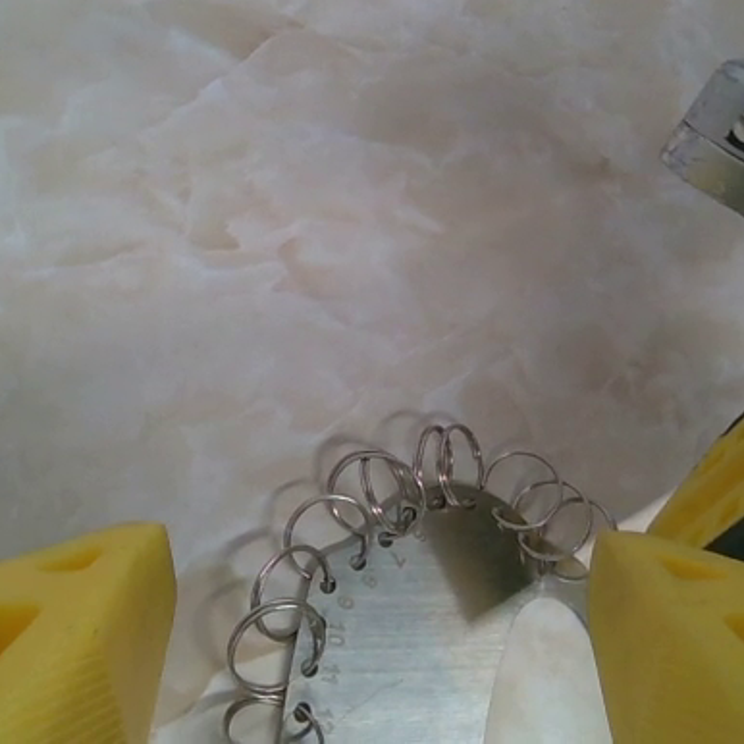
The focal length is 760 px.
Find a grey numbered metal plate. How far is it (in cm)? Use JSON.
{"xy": [417, 623], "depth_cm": 19.6}
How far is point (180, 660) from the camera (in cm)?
17.5
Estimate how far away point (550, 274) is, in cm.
26.3
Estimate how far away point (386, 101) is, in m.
0.276
